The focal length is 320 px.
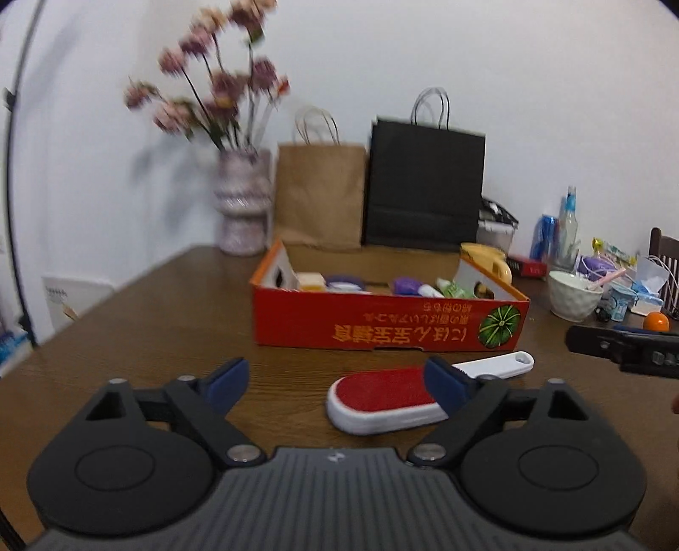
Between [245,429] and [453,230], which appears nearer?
[245,429]

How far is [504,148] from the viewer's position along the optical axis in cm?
69.6

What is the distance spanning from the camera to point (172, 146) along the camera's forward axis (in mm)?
707

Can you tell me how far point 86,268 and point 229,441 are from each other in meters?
1.121

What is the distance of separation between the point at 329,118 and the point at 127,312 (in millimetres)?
603

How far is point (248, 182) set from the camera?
0.630 m

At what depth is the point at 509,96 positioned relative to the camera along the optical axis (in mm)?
644

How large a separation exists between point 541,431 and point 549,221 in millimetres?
860

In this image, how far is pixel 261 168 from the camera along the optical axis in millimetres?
640

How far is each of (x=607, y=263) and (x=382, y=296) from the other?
2.120 feet

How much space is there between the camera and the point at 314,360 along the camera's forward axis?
1.054 feet

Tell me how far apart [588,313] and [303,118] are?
0.741m

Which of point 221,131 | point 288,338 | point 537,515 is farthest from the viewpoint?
point 221,131

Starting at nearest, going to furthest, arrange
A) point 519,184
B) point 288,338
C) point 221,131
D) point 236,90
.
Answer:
point 288,338 → point 236,90 → point 221,131 → point 519,184

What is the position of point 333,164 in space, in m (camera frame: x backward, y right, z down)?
(-0.671, -0.010, -0.263)

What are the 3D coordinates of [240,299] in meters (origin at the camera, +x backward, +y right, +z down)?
(-0.453, -0.143, 0.025)

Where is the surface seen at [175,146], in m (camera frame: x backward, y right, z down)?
(-0.708, -0.434, -0.363)

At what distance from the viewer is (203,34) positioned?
41.1cm

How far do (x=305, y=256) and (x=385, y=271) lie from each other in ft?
0.461

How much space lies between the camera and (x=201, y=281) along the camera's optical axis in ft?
1.686

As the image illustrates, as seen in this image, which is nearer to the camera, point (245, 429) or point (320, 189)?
point (245, 429)

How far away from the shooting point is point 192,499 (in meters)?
0.042

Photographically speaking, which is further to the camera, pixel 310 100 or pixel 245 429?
pixel 310 100
